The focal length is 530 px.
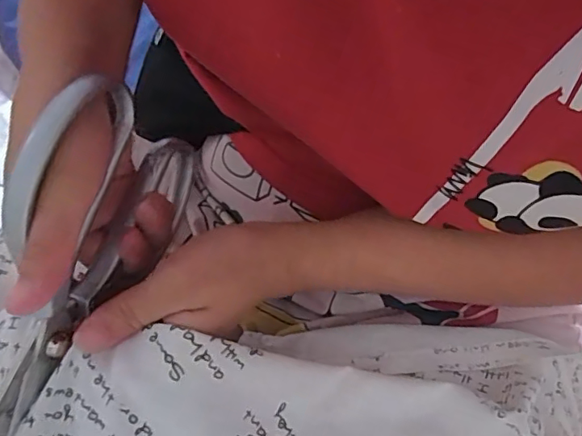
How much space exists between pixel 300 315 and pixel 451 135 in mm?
196

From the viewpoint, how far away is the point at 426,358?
0.304 m

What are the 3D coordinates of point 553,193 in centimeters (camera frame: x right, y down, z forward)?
(11.0, -1.0, 20.6)

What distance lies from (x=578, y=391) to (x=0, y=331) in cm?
32.3

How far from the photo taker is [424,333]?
0.316 meters

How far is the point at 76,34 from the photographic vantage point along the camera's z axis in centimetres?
26.1

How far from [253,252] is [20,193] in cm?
10.1

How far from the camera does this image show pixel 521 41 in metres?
0.178

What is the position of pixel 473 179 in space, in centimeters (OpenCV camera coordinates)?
(7.9, -1.6, 21.8)

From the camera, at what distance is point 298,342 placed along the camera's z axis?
1.065 feet

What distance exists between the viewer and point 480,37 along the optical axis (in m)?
0.187

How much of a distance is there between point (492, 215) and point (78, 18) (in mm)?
209

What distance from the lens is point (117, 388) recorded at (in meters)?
0.252

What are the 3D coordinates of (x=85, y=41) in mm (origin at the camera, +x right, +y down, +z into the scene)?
(-90, -80, 263)

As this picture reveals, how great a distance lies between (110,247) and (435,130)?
0.174 meters

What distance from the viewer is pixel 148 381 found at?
252mm

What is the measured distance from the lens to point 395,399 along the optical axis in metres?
0.280
